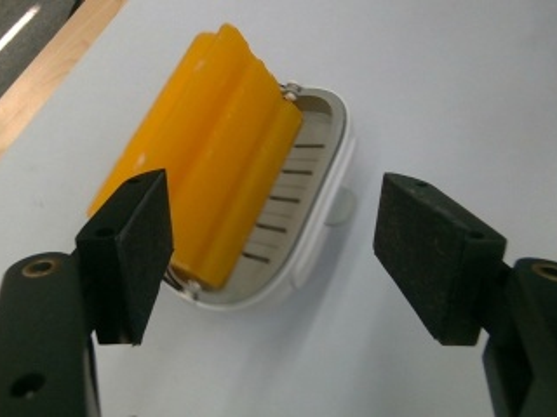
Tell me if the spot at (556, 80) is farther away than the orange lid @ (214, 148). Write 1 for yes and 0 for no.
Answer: 1
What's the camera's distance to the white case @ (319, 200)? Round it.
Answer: roughly 19cm
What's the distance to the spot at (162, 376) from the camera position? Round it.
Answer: roughly 20cm
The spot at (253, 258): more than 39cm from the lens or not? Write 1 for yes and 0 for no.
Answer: 0
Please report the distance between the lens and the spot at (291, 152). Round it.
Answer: roughly 21cm
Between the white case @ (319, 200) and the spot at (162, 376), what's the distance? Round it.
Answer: roughly 13cm
